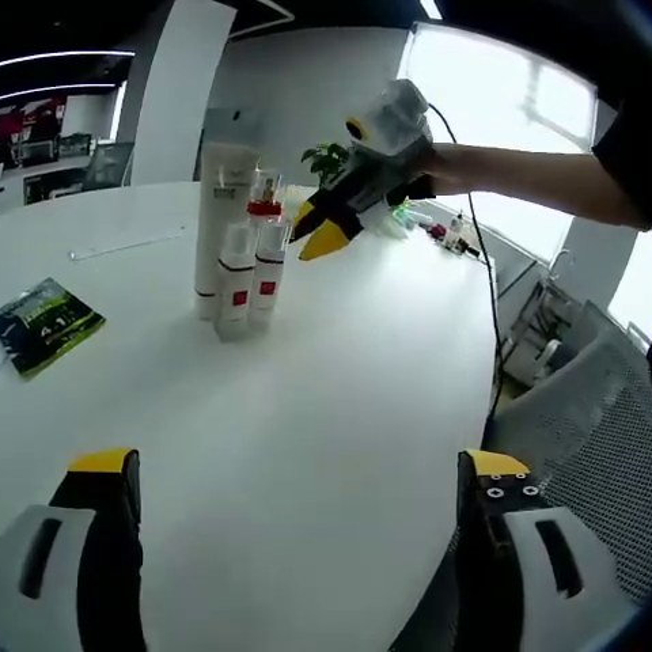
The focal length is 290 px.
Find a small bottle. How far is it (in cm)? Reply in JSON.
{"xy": [238, 245], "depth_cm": 23.8}
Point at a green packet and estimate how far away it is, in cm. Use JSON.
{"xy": [60, 318], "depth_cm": 23.5}
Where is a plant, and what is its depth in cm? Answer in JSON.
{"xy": [329, 156], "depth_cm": 88.3}
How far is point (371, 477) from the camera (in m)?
0.195
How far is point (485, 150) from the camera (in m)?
0.198
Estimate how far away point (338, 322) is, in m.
0.369
